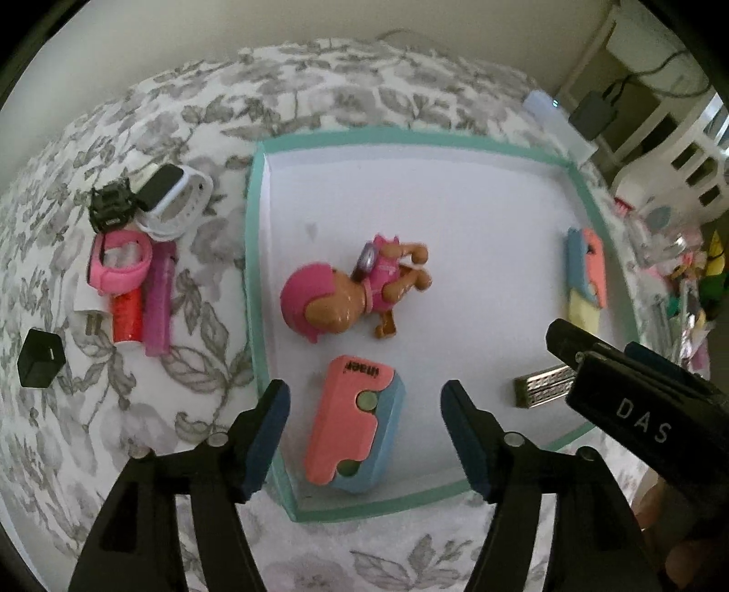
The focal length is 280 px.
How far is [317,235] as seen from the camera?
17.3 cm

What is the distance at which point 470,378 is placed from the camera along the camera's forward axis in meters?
0.161

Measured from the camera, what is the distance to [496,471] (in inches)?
2.49

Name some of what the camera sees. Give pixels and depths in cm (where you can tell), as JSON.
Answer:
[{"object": "grey-leaf floral bedspread", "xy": [192, 374], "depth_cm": 14.8}, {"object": "black cube", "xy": [40, 365]}, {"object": "pink watch band", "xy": [119, 269]}, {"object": "red cylinder", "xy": [127, 318], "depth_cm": 13.5}, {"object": "small black toy vehicle", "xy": [110, 205]}, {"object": "white smartwatch", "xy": [177, 200]}]

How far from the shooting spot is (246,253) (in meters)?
0.136

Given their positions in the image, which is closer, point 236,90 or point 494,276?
point 494,276

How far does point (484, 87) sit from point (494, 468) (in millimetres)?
410

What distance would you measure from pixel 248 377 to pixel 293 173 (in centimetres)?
14.5

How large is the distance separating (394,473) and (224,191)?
0.739ft

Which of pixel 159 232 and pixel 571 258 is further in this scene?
pixel 571 258

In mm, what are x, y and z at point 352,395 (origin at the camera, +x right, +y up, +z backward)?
(-5, -40, -134)

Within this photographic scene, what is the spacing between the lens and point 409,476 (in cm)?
14.5

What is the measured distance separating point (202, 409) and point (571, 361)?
0.675 ft

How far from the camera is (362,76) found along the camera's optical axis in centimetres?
22.8

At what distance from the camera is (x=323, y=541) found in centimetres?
13.0

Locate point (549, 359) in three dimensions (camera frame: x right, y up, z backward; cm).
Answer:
(13.5, -3.3, -17.0)

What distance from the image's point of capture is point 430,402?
15.6 cm

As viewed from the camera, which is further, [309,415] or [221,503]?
[309,415]
